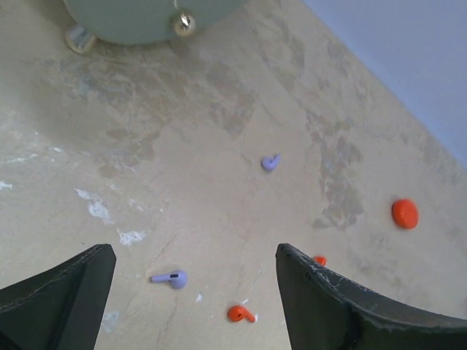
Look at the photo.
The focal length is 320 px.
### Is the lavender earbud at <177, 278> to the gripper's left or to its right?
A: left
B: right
A

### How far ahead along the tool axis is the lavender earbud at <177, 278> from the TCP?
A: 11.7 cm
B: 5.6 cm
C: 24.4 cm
B

